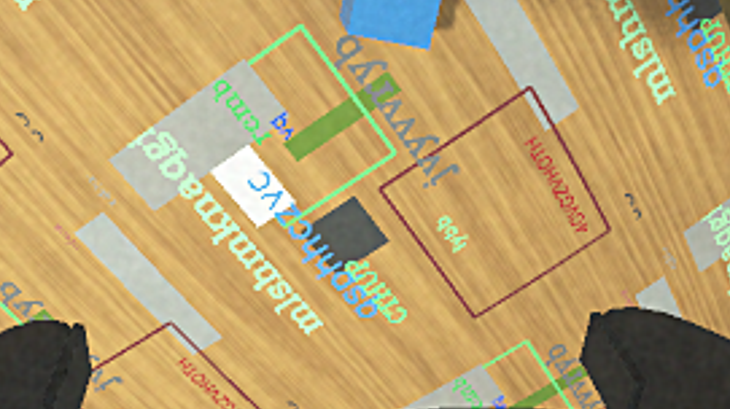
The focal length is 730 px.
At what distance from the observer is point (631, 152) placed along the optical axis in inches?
17.26

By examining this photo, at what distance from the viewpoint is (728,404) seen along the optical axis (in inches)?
2.82

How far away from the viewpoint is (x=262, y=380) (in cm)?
48.4

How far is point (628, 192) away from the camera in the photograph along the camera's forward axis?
451 mm

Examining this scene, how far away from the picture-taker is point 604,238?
46.4 cm

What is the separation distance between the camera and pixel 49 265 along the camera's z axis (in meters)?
0.426

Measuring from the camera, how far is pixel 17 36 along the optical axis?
0.360 m
